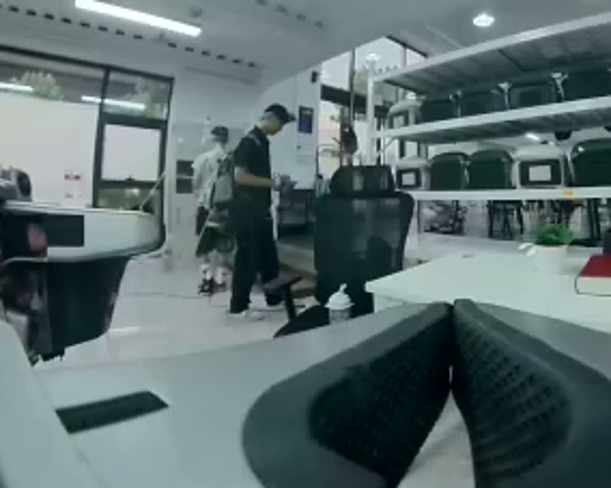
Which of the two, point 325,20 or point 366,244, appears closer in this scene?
point 366,244

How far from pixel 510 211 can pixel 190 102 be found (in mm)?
5093

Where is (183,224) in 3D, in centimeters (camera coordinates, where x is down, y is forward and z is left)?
(-21.1, 479.7, 166.1)

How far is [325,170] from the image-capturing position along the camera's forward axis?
5.916 metres

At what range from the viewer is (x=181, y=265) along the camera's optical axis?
15.877ft

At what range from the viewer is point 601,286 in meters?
0.615

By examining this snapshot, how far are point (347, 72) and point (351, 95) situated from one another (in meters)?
0.512

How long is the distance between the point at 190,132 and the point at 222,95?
75.5 cm

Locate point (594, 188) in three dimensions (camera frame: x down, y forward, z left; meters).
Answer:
(-0.170, 1.044, -1.243)

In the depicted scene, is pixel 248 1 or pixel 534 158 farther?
pixel 248 1

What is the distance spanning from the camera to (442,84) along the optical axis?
2.148 m

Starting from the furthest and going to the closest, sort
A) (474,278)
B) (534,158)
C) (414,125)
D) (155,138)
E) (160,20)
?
(155,138) > (160,20) > (414,125) > (534,158) > (474,278)

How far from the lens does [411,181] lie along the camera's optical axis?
2.184 m

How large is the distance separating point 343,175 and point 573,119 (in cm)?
138.1

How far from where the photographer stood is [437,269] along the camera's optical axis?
113.5 cm

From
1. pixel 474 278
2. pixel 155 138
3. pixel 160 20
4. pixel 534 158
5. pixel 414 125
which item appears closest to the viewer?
pixel 474 278

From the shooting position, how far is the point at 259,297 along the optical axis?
3.544m

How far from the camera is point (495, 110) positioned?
150.2cm

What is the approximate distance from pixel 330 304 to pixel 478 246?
119.9 cm

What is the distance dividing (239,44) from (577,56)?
13.444ft

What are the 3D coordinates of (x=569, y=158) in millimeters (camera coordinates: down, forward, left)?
(-370, 1232, -1298)

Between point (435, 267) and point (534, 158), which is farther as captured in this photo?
point (534, 158)

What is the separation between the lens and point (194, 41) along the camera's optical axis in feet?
13.436
